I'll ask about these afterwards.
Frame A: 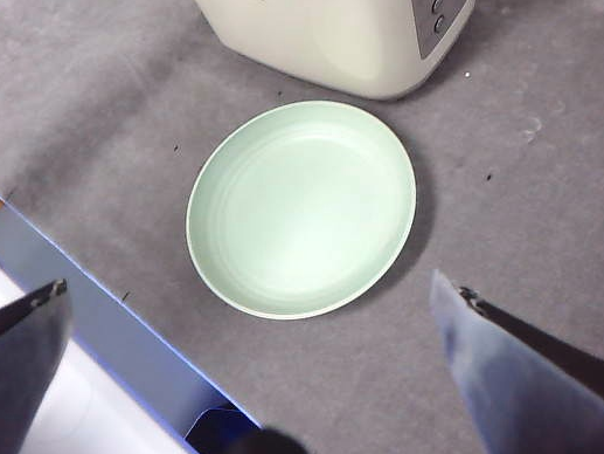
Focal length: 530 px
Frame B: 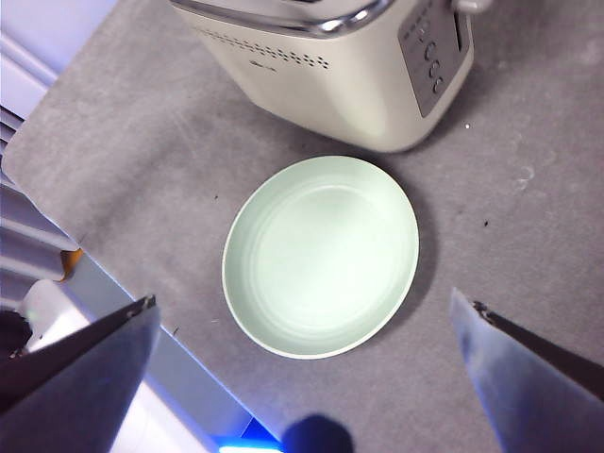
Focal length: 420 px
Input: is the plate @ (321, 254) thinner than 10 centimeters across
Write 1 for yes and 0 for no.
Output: 0
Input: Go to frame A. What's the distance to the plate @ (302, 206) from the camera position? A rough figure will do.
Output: 45 centimeters
